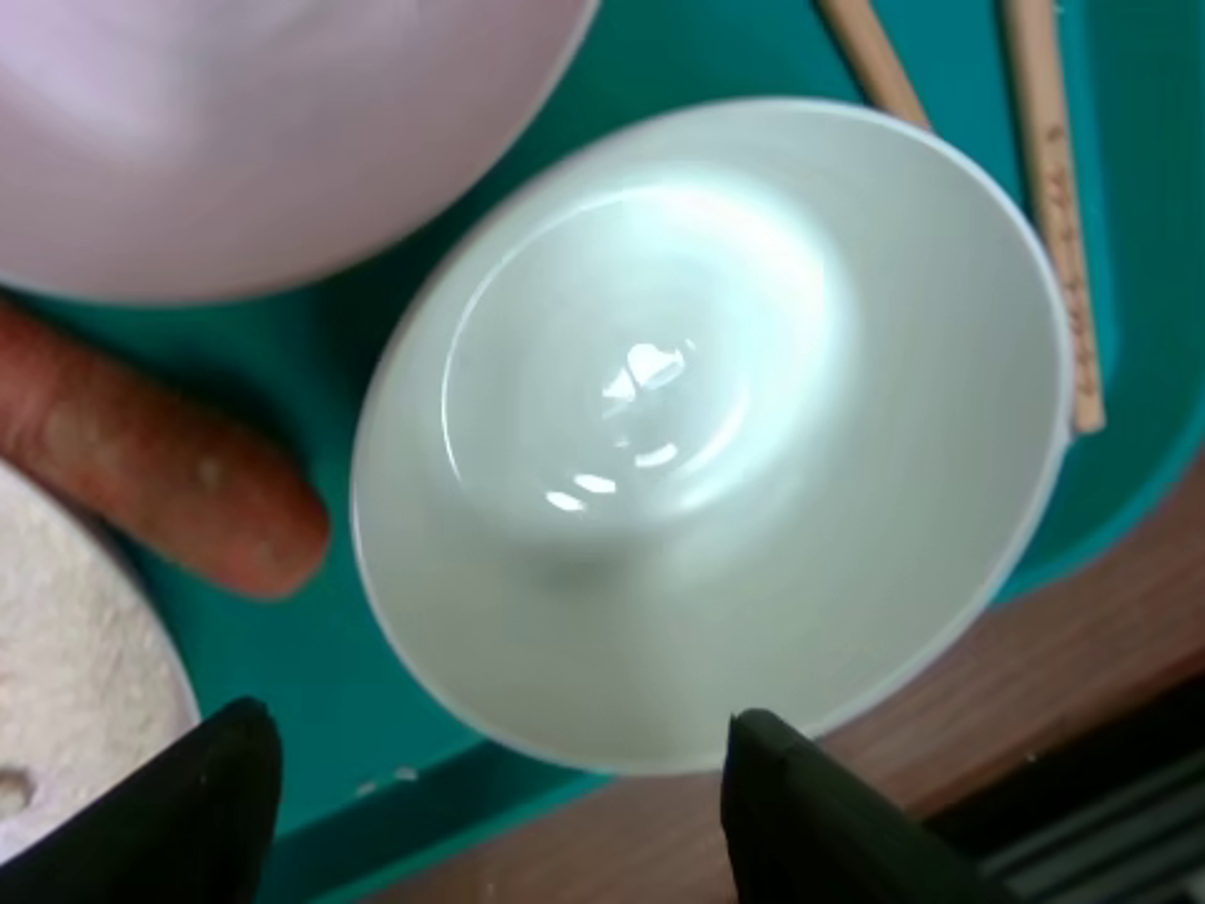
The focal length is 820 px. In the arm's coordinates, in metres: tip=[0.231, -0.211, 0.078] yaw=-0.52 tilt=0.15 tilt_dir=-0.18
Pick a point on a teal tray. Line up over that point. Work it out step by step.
Teal tray: at (277, 355)
Going straight down, the gripper lands at: (452, 490)
Offset right in the image ≈ -0.033 m
Offset up in the image ≈ 0.023 m
Image right, in the arm's axes = (cos(yaw), sin(yaw)) = (cos(-0.52), sin(-0.52)) = (0.868, -0.497)
Image up, in the arm's axes = (-sin(yaw), cos(yaw)) = (0.497, 0.868)
Move = offset right × image right + offset up × image up = -0.033 × (0.868, -0.497) + 0.023 × (0.497, 0.868) = (-0.017, 0.036) m
Goal = tip + move = (0.231, -0.211) + (-0.017, 0.036) = (0.214, -0.175) m
Distance to move = √((-0.017)² + 0.036²) = 0.040 m
Lined up to begin with (within 0.02 m)? 0.040 ≥ 0.02, so no
